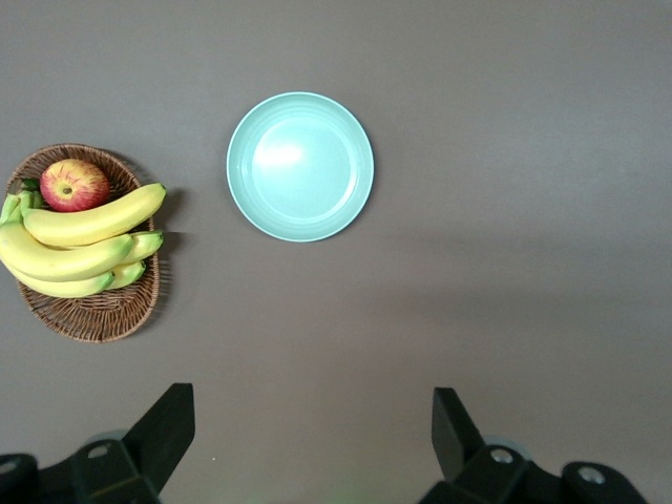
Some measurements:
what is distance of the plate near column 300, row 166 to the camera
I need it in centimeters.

56.7 cm.

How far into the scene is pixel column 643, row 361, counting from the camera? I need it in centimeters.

62.3 cm.

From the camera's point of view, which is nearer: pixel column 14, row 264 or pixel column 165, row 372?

Pixel column 14, row 264.

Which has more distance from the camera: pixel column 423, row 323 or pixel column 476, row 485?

Pixel column 423, row 323.

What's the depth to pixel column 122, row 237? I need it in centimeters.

51.1 cm.

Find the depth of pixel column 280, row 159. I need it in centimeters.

56.4 cm.

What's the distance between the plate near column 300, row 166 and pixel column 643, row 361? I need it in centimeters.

60.0 cm.

